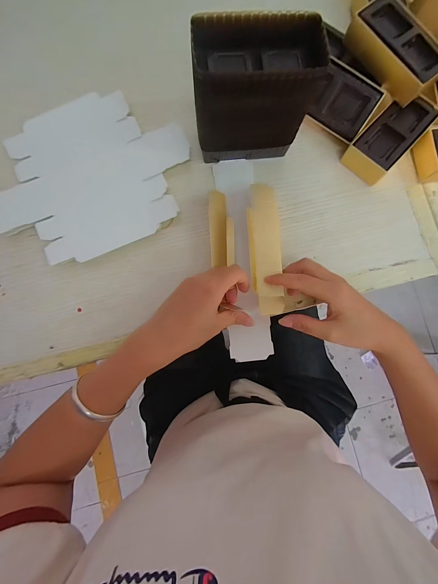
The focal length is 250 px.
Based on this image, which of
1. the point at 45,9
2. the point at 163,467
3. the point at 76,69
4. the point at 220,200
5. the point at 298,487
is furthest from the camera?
the point at 76,69

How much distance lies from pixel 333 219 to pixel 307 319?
0.491ft

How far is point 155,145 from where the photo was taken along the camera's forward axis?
0.316 metres

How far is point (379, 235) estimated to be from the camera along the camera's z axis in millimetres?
323

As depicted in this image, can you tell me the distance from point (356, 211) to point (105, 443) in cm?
114.4

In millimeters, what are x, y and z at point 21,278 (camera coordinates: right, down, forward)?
(-236, -16, 304)

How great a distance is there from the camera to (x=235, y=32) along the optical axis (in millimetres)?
219

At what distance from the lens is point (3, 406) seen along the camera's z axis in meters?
0.967

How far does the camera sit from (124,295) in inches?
12.06

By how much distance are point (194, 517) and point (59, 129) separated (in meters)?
0.416

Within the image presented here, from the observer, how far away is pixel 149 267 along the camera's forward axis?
12.29 inches

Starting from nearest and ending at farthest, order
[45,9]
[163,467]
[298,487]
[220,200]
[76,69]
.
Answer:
1. [298,487]
2. [163,467]
3. [220,200]
4. [45,9]
5. [76,69]

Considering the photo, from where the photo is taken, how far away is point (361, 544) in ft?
0.531

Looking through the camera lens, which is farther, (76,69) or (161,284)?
(76,69)

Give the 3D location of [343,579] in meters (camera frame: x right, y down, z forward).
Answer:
(0.074, 0.171, 0.148)

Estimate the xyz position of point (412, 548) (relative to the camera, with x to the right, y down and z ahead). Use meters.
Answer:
(0.130, 0.172, 0.165)

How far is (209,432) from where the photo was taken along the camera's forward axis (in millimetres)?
288

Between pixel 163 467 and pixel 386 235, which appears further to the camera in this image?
pixel 386 235

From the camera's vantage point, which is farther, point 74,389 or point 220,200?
point 220,200

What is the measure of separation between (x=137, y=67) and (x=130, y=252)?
0.543 m

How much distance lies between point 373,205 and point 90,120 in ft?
1.218

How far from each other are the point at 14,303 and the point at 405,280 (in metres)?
0.479

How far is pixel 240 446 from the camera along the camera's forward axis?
10.37 inches
